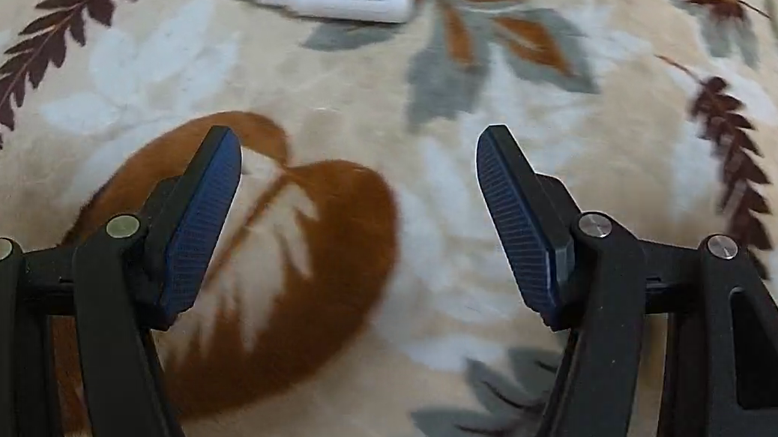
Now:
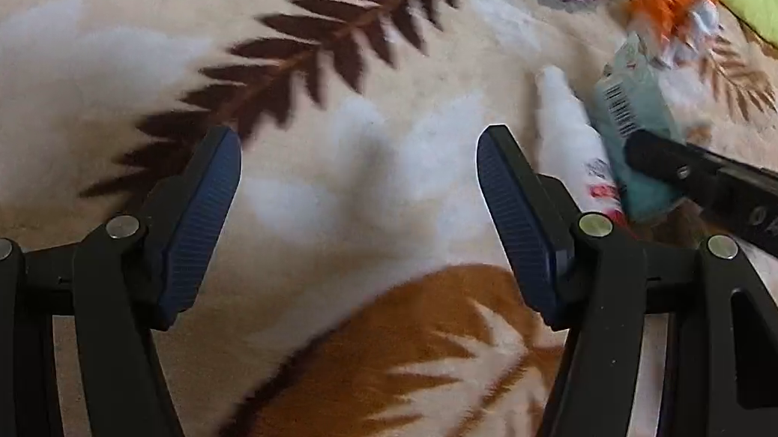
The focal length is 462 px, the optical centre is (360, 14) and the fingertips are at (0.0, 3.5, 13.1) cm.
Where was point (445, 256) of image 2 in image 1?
[189, 113]
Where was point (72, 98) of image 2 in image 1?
out of view
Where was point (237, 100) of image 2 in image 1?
[28, 61]
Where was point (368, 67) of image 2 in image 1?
[115, 7]
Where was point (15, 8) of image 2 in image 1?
out of view
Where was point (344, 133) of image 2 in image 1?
[100, 54]
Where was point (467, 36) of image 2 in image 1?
out of view
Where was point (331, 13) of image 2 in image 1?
out of view
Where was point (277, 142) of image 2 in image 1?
[56, 75]
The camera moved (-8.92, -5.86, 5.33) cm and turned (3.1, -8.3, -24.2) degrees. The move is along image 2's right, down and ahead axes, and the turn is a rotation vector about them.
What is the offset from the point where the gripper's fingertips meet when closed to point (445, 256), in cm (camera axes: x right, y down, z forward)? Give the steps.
In image 1: (189, 113)
Lens distortion: too large to triangulate
Depth by eye ~ 14.0 cm
Right of the camera ~ 2.9 cm
Down from the camera ~ 8.2 cm
From the fingertips = (right, down, depth) - fingertips = (2.9, 8.2, 14.0) - (0.0, 3.5, 13.1) = (2.9, 4.7, 0.9) cm
Would closing now pinch that exact spot? no
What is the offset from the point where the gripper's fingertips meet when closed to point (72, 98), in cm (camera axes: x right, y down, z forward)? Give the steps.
In image 1: out of view, so can't triangulate
Depth by eye ~ 12.5 cm
Right of the camera ~ -9.2 cm
Down from the camera ~ 2.7 cm
From the fingertips = (right, down, depth) - fingertips = (-9.2, 2.7, 12.5) - (0.0, 3.5, 13.1) = (-9.2, -0.8, -0.6) cm
Would closing now pinch that exact spot? no
